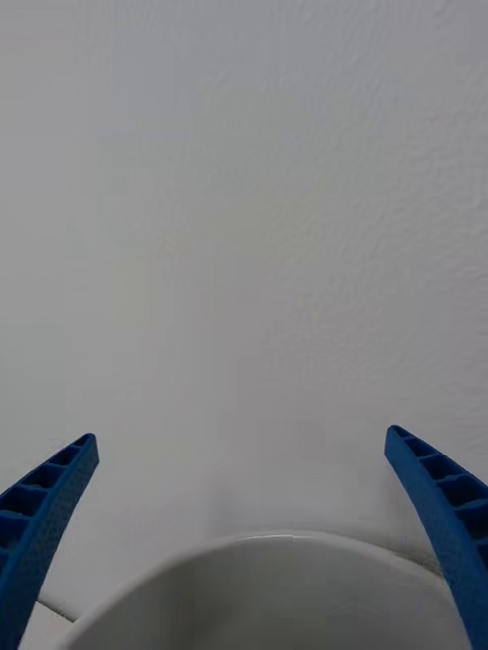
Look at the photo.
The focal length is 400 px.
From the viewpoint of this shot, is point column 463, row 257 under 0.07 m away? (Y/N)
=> N
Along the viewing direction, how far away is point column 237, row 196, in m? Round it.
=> 0.18
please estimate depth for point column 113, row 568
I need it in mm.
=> 340
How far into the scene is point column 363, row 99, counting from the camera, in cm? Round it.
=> 14
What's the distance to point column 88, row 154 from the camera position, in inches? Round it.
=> 8
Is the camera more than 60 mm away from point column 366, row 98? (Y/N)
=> Y
